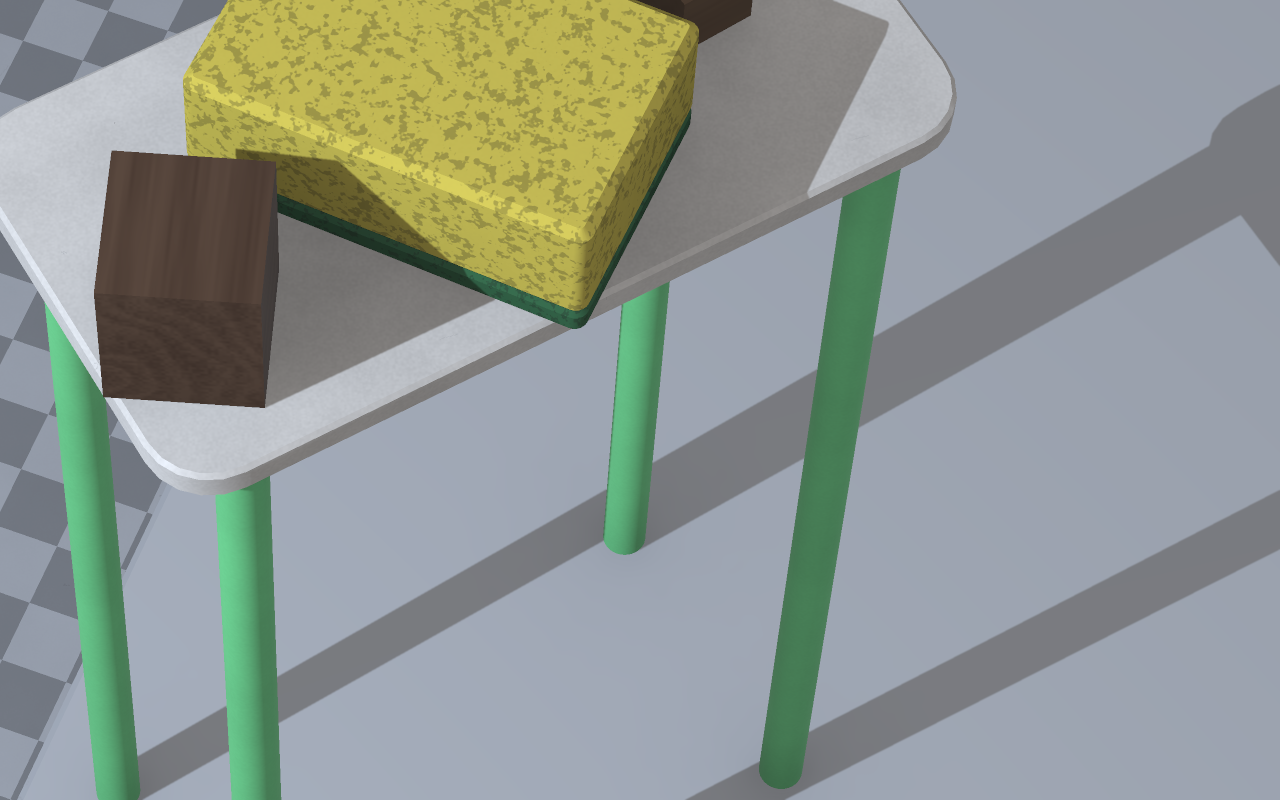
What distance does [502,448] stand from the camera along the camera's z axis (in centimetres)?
135.0

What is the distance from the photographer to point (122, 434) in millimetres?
2196

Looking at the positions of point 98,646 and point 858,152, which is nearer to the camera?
point 858,152

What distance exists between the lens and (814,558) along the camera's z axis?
1198 mm

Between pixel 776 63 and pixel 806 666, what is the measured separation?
237mm

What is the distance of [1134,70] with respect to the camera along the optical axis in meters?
1.420

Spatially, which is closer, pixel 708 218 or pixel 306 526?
pixel 708 218

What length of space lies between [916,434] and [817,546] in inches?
6.70

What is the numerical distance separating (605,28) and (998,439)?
37.2 centimetres

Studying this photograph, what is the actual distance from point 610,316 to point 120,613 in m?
0.214

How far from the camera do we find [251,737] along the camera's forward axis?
1108mm

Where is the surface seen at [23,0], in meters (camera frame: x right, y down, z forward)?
(-0.278, -0.180, 2.307)

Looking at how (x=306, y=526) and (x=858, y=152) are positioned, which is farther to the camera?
(x=306, y=526)

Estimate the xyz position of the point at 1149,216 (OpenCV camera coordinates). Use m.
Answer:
(0.139, -0.050, 1.396)

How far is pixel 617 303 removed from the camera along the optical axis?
1026 mm

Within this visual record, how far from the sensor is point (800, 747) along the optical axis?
128.6 centimetres

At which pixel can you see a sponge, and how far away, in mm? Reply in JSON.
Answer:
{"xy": [456, 129], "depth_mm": 997}

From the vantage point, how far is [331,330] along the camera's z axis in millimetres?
1013
